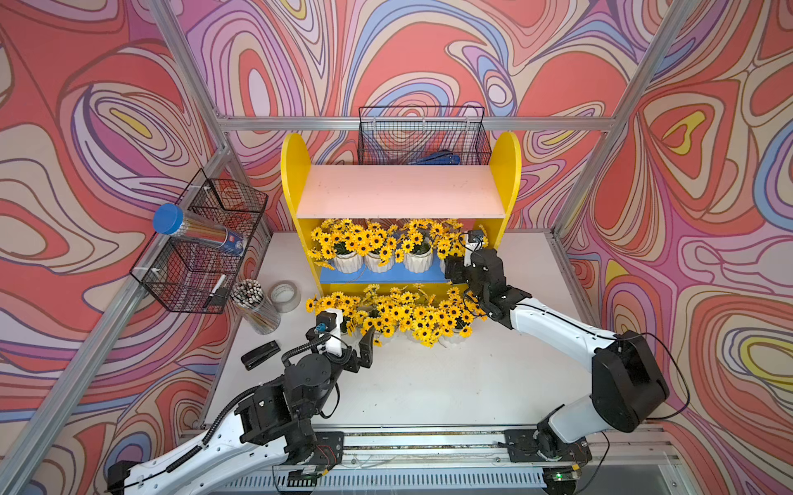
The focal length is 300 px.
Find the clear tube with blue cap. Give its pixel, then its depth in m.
(234, 241), 0.770 m
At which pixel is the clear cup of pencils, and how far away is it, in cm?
(247, 295), 81.5 cm
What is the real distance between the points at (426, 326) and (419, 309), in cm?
4.9
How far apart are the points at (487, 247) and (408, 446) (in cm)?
54.8
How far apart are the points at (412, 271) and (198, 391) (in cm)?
67.4
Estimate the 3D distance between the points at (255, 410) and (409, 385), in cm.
44.7
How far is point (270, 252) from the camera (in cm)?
117.9
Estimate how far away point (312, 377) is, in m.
0.480
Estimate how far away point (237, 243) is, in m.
0.782
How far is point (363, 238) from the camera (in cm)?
81.5
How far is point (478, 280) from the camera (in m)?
0.667
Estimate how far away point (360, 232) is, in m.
0.816
